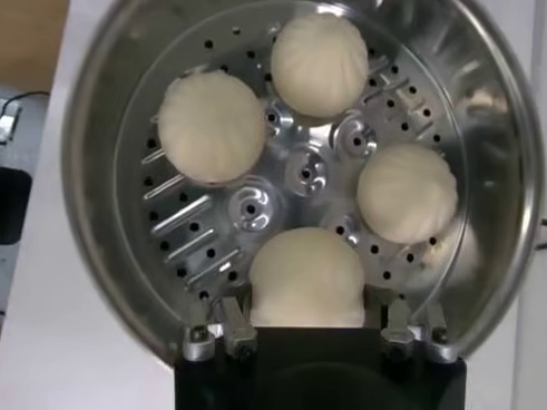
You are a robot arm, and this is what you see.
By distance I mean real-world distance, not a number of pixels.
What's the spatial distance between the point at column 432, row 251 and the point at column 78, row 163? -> ~25.3 cm
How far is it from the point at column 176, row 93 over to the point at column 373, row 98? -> ~15.4 cm
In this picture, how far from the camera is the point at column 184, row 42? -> ~27.8 cm
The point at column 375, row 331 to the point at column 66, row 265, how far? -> ~35.5 cm
